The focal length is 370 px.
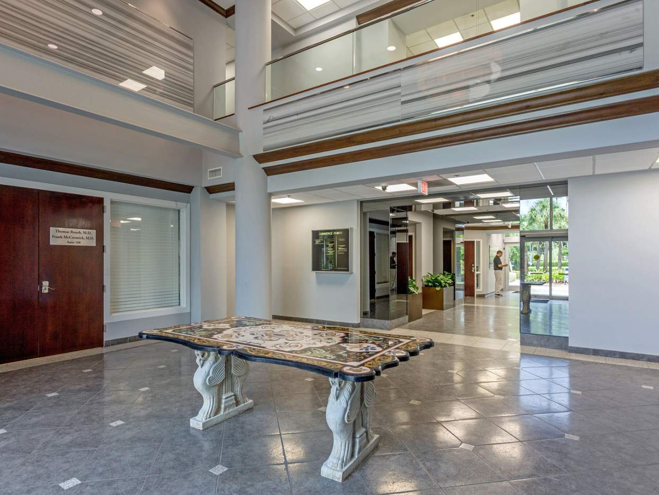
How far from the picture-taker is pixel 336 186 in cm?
583

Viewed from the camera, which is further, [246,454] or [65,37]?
[65,37]

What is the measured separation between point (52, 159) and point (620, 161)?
8.04 m

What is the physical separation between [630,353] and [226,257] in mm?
7454

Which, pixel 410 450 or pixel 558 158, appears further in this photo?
pixel 558 158

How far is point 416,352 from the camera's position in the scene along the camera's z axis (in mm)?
2832

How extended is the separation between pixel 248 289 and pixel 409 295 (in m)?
4.19

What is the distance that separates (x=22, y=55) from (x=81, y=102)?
0.60m

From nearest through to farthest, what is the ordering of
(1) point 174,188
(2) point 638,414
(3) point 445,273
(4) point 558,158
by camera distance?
1. (2) point 638,414
2. (4) point 558,158
3. (1) point 174,188
4. (3) point 445,273

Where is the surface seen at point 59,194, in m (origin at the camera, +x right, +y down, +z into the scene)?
(-4.28, -0.83, 5.86)

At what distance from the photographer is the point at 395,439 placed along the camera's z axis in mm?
3076

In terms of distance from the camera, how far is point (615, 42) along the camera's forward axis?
3.59 meters

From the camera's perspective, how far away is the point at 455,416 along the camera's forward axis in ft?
11.6

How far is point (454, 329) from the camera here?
7.91 meters

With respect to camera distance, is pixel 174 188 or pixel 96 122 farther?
pixel 174 188

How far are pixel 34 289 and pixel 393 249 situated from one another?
6539 mm

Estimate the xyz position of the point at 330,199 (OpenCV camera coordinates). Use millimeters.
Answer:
(17, -1024, 7875)

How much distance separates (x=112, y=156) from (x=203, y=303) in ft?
10.4

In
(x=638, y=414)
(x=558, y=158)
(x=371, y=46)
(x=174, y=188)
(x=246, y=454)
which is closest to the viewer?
(x=246, y=454)

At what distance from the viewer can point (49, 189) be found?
18.9 feet

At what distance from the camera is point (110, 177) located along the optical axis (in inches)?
251

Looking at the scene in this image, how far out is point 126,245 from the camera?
22.3ft

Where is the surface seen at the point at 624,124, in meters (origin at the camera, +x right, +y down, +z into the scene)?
(2.98, -1.24, 3.75)
